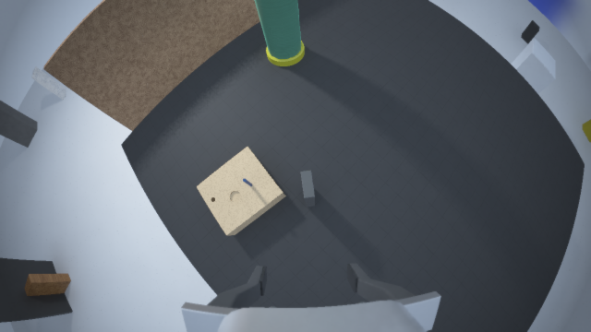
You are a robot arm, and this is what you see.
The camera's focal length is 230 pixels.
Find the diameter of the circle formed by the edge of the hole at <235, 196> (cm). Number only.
2
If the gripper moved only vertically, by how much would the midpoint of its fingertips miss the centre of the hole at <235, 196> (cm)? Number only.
15
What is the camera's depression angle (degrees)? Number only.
73
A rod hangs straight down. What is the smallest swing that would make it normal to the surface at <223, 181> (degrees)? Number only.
0
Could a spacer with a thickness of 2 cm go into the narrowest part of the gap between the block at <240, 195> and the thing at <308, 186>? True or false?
true
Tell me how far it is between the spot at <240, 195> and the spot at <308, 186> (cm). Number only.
14
